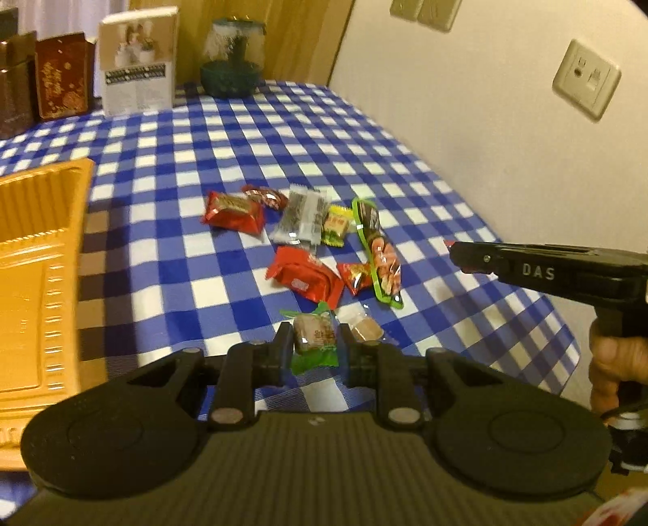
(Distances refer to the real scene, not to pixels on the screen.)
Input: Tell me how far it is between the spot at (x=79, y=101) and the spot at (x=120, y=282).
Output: 0.428 m
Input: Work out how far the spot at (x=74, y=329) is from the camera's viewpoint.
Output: 0.126 m
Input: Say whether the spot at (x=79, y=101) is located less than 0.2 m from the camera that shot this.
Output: no
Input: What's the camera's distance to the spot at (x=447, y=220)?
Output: 0.402 m
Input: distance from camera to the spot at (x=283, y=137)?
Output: 0.452 m
